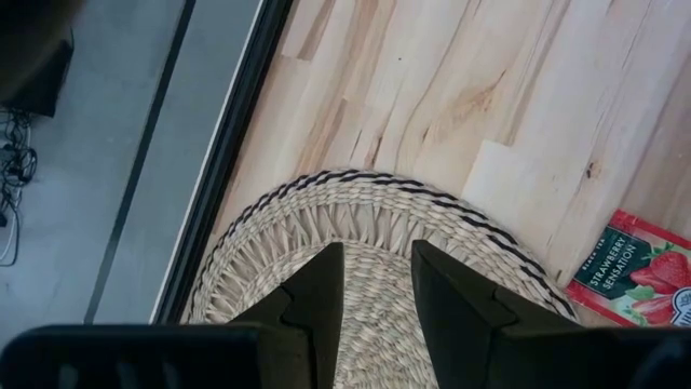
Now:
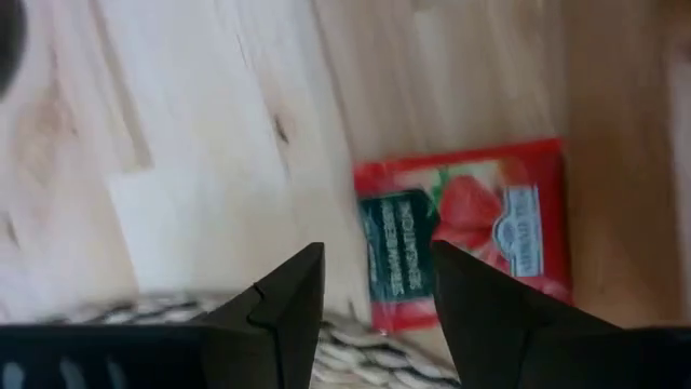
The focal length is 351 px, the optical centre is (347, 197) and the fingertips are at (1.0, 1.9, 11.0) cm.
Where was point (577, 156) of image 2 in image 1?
out of view
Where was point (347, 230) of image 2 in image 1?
[588, 235]
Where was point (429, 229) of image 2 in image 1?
[638, 265]
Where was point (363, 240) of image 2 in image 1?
[593, 246]
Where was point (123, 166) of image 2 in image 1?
[496, 137]
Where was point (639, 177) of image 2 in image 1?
out of view
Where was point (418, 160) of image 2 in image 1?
[657, 229]
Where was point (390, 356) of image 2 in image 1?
[563, 308]
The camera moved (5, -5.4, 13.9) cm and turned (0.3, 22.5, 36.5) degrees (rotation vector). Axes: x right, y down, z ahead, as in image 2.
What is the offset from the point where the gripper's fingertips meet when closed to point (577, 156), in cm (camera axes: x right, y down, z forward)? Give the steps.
Match in image 1: out of view, so can't triangulate
Estimated depth ≈ 12.4 cm
Right of the camera = (x - centre x) × depth / focal length = (577 - 347) × 12.4 / 351 = 8.1 cm
Down from the camera = (y - centre y) × depth / focal length = (156 - 197) × 12.4 / 351 = -1.4 cm
Offset = (right, down, depth) - fingertips = (8.1, -1.4, 12.4) - (1.0, 1.9, 11.0) = (7.1, -3.3, 1.4) cm
Between the fingers? no
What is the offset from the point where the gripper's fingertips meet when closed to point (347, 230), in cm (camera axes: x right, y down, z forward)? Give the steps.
Match in image 1: (588, 235)
Lens distortion: small
Corrected for the turn = (588, 235) rotated by (-0.3, -22.5, -36.5) degrees = (409, 142)
Shift in y = 142 - 230 = -88 px
Pixels from centre = 142 - 197 = -55 px
Depth = (focal length × move down - pixels from centre × move ahead) / shift = (351 × (-5.4) - (-55) × 13.9) / (-88) = (-1895.4 - (-764.5)) / (-88) = -1130.9 / (-88) = 12.9 cm
Right of the camera = (x - centre x) × depth / focal length = (347 - 347) × 12.9 / 351 = 0.0 cm
Down from the camera = (y - centre y) × depth / focal length = (230 - 197) × 12.9 / 351 = 1.2 cm
Offset = (right, down, depth) - fingertips = (0.0, 1.2, 12.9) - (1.0, 1.9, 11.0) = (-1.0, -0.7, 1.9) cm
Between the fingers? no
